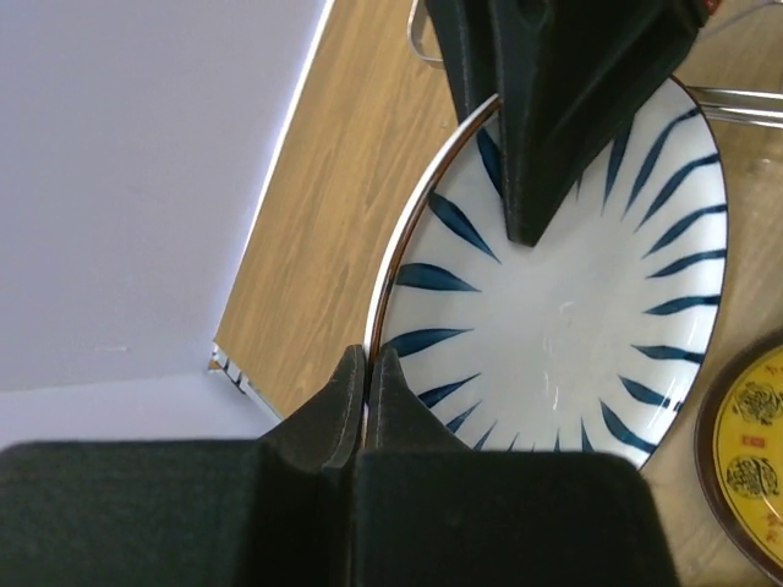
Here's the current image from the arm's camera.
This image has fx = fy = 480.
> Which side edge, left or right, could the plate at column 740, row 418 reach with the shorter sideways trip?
right
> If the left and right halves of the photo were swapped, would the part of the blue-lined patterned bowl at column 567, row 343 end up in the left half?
yes
